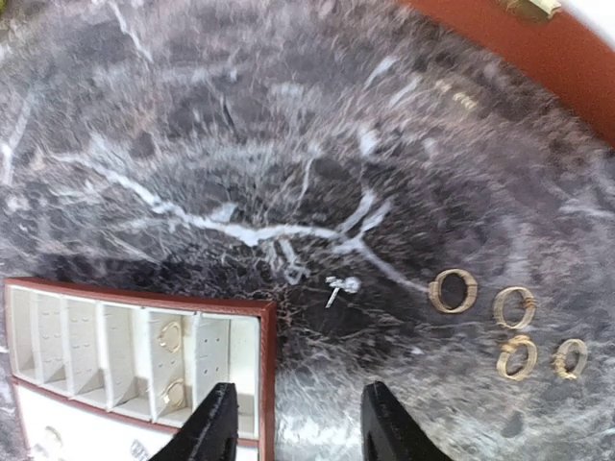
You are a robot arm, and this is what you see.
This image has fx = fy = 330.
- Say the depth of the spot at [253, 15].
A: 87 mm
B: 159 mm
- B
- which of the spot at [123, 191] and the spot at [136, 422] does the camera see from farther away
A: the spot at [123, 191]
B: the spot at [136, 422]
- A
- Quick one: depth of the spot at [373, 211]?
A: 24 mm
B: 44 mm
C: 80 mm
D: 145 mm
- D
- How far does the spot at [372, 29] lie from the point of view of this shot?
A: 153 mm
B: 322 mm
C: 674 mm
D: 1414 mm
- A
